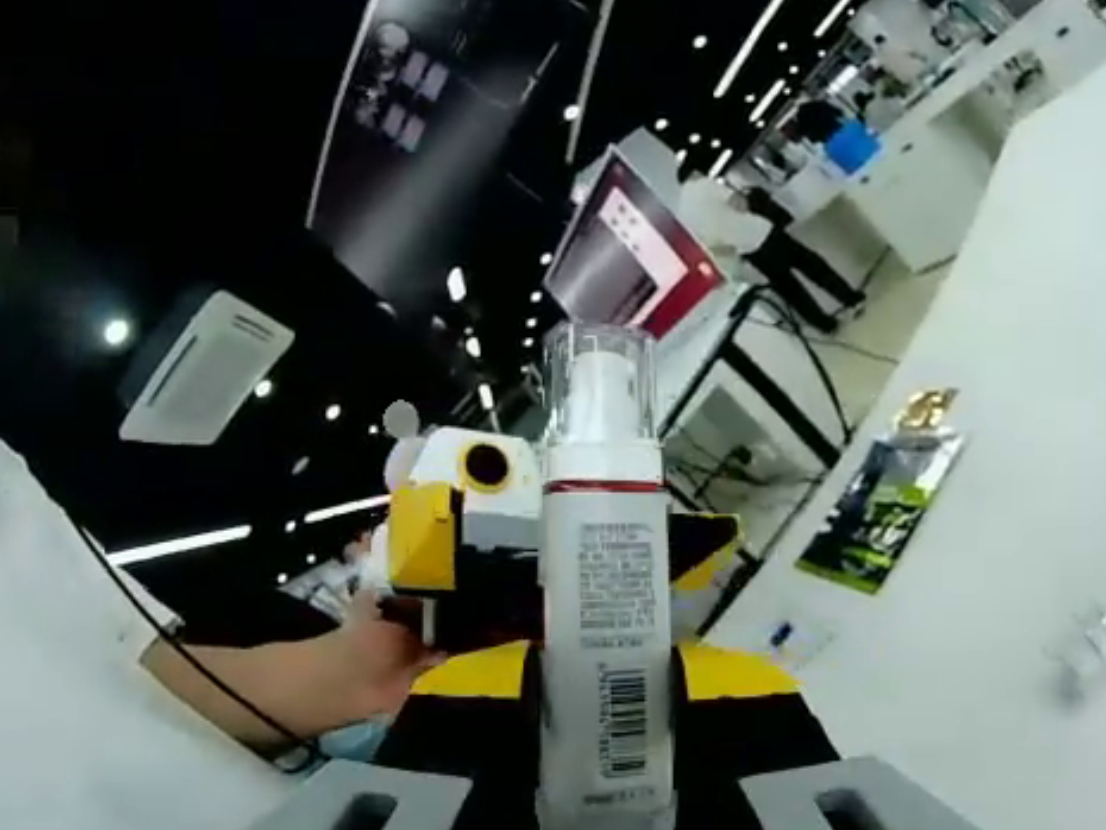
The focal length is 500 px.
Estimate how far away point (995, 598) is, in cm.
20.3
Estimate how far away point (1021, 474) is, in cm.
24.3
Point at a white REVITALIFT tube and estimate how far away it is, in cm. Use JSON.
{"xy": [607, 740], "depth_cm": 9.4}
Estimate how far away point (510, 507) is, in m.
0.239
